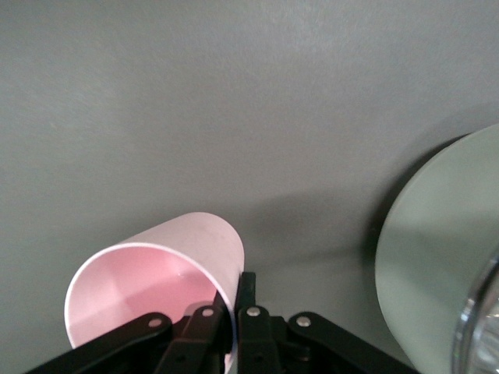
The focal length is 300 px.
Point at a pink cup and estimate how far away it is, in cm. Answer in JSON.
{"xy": [168, 270], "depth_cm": 21.1}
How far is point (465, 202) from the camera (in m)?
0.188
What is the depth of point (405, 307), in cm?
22.7
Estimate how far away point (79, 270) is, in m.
0.137
